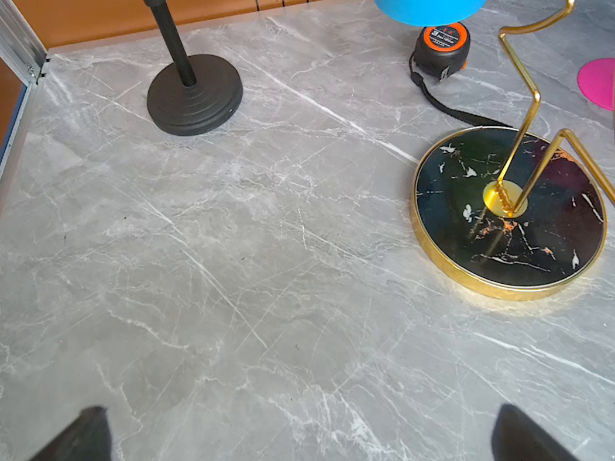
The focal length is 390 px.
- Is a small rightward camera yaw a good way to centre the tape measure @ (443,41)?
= yes
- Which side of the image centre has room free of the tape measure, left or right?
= left
